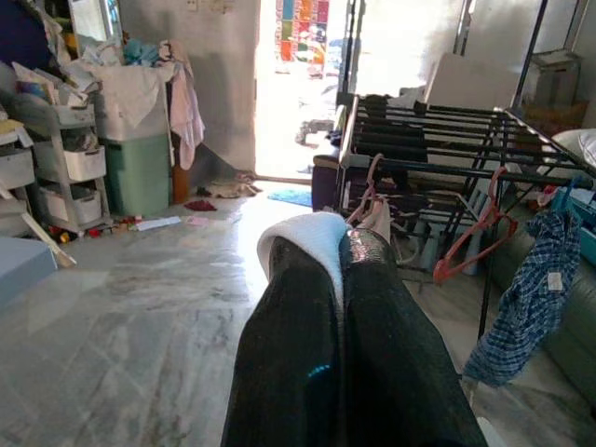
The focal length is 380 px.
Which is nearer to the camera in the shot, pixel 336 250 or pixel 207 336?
pixel 336 250

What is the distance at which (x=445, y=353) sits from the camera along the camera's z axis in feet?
0.207

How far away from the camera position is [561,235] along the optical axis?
81.8 centimetres

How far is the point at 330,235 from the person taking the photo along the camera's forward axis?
0.089 m

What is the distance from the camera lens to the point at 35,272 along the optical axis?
575mm

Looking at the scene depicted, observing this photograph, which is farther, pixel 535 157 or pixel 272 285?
pixel 535 157

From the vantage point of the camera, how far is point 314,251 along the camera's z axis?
3.13 inches

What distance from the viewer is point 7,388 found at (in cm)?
112.5

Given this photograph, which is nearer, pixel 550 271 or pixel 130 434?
pixel 550 271

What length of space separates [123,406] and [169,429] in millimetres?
167

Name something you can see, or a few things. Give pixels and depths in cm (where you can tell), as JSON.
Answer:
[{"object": "red hanger", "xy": [442, 271]}, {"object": "black drying rack", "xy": [438, 139]}, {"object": "white hem", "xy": [311, 244], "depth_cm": 8.2}, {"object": "blue plaid shirt", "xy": [525, 290], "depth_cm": 83.2}]

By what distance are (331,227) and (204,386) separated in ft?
4.213

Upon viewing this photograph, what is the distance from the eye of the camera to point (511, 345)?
2.799 ft

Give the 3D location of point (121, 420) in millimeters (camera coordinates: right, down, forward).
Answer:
(-522, 570, 1068)

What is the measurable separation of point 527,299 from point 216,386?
37.26 inches

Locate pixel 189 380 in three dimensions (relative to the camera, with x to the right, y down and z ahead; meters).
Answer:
(-0.374, 0.521, 1.230)

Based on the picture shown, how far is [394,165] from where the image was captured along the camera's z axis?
835 mm

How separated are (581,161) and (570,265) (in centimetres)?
25.0
